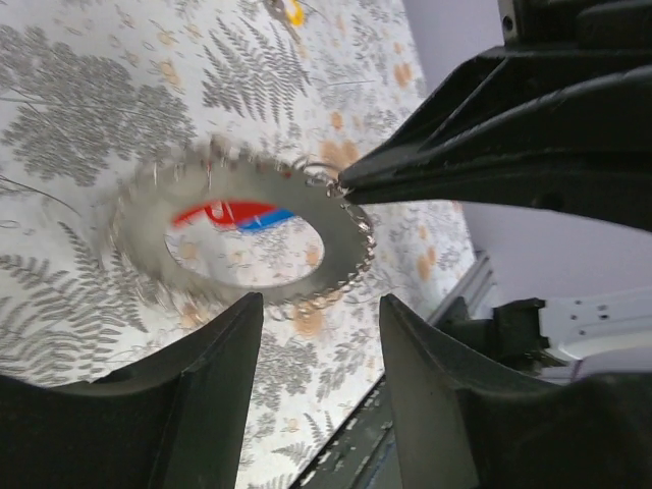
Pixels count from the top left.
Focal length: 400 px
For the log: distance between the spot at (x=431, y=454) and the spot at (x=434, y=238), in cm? 55.6
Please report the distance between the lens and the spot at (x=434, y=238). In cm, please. 61.4
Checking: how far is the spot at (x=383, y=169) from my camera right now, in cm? 15.5
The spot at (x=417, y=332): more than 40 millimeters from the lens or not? Yes.
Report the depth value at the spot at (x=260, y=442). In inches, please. 11.4
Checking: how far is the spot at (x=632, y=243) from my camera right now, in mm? 685
